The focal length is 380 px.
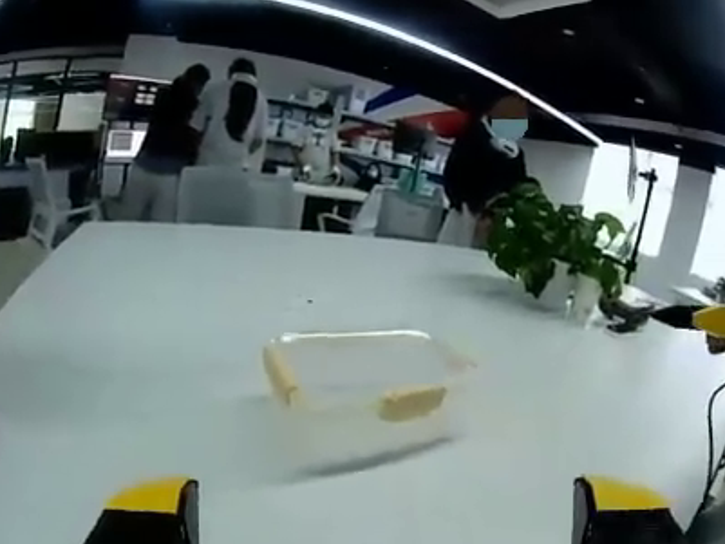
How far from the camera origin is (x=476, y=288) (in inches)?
36.61

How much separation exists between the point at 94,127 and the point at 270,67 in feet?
9.412

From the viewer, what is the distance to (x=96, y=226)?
0.870 m

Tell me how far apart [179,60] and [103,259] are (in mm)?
5160

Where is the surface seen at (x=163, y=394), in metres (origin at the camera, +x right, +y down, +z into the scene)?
(-0.193, 0.112, 0.317)

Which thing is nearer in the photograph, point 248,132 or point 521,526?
point 521,526

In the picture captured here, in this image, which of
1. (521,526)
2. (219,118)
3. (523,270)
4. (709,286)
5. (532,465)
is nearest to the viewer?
(521,526)

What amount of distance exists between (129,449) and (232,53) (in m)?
5.805

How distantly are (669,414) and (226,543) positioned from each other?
614 millimetres

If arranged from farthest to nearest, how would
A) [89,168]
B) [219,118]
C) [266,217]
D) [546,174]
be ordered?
[546,174] > [89,168] > [219,118] > [266,217]

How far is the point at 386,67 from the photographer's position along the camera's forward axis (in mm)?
5078

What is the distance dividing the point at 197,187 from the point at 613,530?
58.12 inches

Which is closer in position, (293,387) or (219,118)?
(293,387)

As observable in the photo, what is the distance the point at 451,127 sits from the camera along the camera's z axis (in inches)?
224.65

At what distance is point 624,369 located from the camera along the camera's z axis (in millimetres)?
572

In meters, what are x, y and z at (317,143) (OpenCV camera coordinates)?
(-0.574, -1.575, 4.514)

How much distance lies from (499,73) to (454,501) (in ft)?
17.608

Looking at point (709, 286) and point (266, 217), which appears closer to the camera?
point (266, 217)

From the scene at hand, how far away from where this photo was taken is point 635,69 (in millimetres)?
2934

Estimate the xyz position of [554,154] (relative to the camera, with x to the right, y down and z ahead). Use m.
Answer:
(3.257, -2.112, 5.840)

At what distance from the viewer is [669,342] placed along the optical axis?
801 mm

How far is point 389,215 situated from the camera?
116.08 inches

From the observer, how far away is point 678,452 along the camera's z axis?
0.325 m
